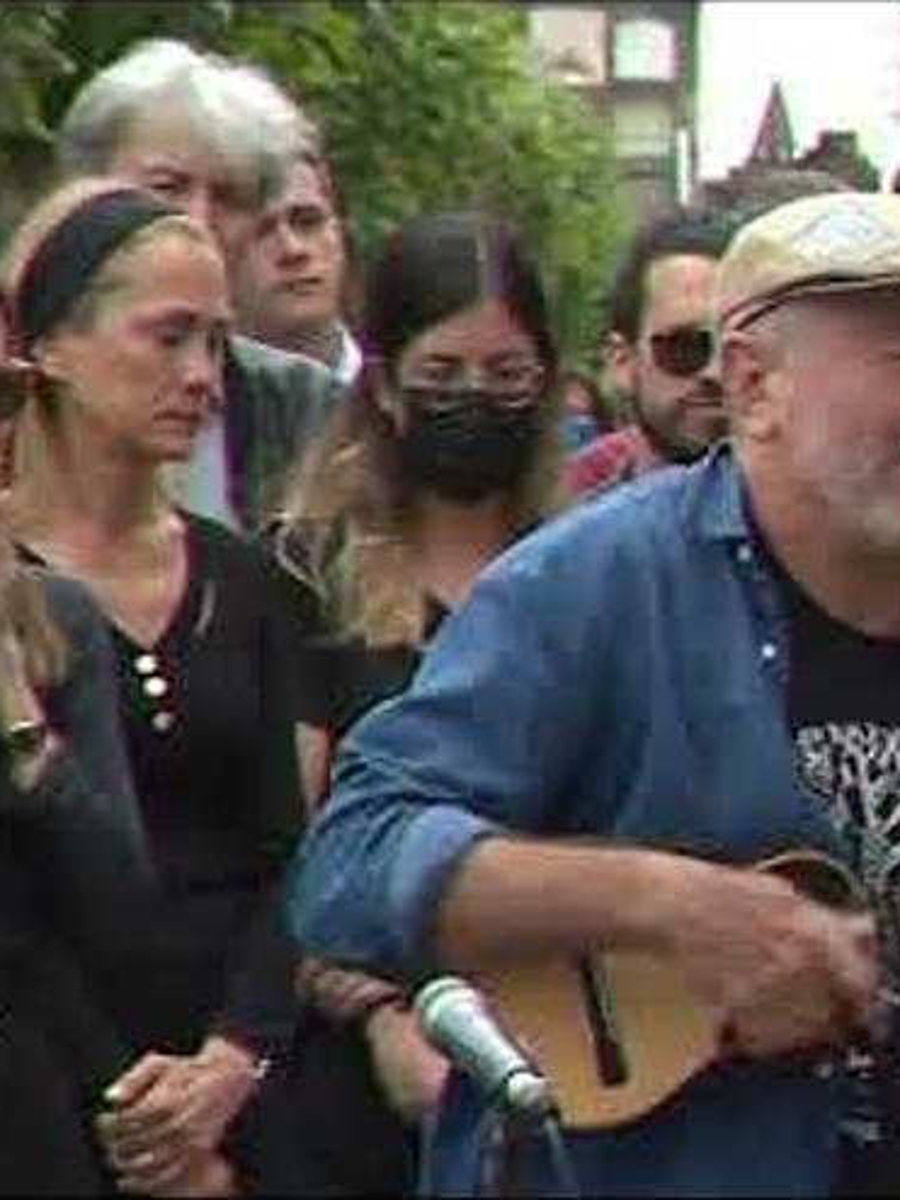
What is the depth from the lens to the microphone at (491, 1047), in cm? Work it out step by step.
Edge pixels: (431, 979), (535, 1116)
Real size across the line of sight ≈ 14.3 cm
Size in the image = √((535 − 431)² + (1116 − 979)²) = 172 px
Focal length ≈ 4600 px
Depth = focal length × real size ÷ size in the image = 4600 × 14.3 ÷ 172 = 382.4 cm
